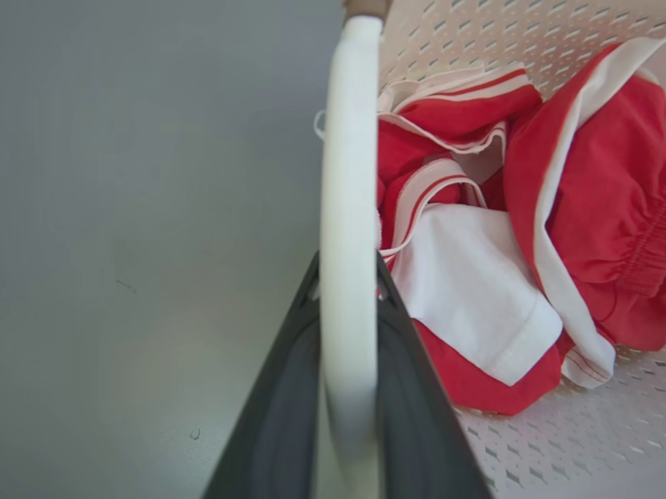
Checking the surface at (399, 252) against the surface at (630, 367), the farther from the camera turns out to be the surface at (630, 367).
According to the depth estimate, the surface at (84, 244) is 8.4 inches from the camera.
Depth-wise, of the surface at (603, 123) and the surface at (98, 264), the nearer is the surface at (603, 123).
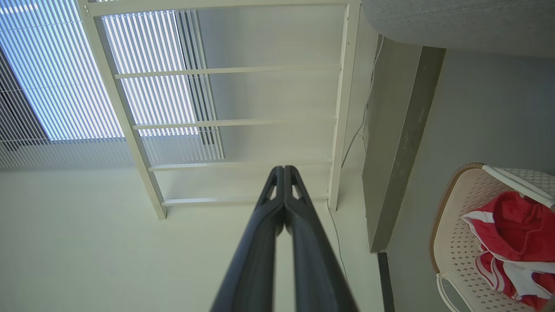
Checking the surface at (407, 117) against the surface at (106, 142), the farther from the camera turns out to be the surface at (106, 142).
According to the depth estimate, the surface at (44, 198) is 44.2 inches from the camera.
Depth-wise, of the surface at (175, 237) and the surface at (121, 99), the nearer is the surface at (121, 99).
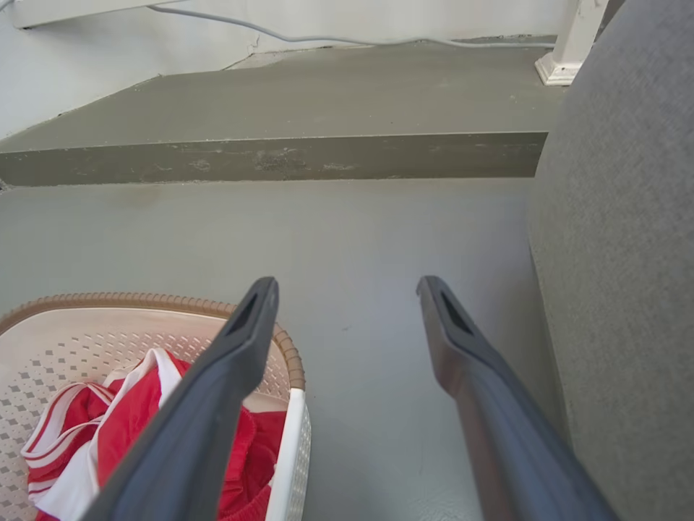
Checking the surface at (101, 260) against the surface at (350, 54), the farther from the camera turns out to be the surface at (350, 54).
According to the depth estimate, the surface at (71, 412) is 13.2 inches from the camera.
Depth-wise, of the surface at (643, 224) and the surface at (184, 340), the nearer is the surface at (643, 224).
